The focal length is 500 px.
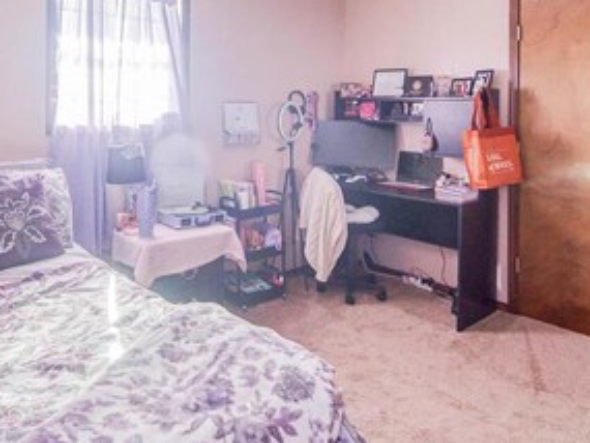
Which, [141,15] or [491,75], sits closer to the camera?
[141,15]

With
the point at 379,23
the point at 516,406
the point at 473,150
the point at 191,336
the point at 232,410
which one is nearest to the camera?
the point at 232,410

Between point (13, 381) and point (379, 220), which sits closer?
point (13, 381)

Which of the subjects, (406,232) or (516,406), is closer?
(516,406)

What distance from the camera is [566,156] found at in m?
3.31

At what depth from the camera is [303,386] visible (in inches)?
47.2

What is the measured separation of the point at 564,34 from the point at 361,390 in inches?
96.1

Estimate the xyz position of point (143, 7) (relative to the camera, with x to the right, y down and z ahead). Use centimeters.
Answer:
(-97, -137, 295)

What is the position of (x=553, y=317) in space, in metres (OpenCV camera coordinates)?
(1.61, 0.56, 3.53)

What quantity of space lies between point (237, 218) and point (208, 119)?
721 mm

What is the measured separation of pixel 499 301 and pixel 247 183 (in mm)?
1914

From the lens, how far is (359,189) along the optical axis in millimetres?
3775

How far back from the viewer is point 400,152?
4081 mm

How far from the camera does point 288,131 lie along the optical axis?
3974mm

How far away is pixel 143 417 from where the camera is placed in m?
0.94

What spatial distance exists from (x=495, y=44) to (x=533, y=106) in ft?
1.64

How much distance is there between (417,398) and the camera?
2.60 metres

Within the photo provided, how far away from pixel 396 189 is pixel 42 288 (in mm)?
2445

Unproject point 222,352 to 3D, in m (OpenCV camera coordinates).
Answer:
(-0.18, 0.29, 1.21)

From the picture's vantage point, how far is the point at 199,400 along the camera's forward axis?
104 cm

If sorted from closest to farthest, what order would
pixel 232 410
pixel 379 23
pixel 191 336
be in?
pixel 232 410
pixel 191 336
pixel 379 23

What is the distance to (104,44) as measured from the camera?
2829 mm

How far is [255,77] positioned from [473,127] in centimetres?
156
